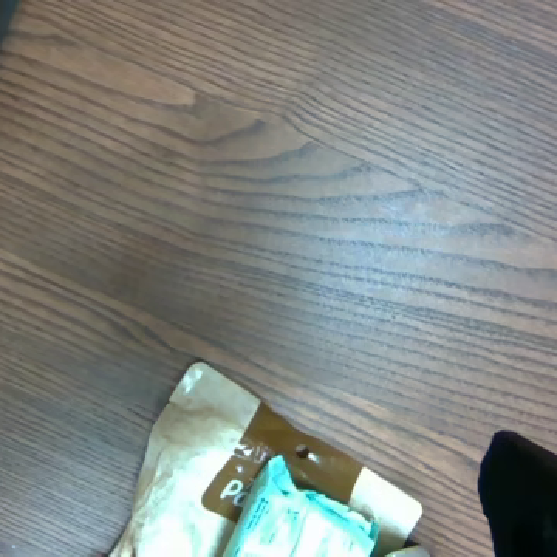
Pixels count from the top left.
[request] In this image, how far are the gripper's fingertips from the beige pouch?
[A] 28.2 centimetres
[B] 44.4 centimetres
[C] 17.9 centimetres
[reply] [C]
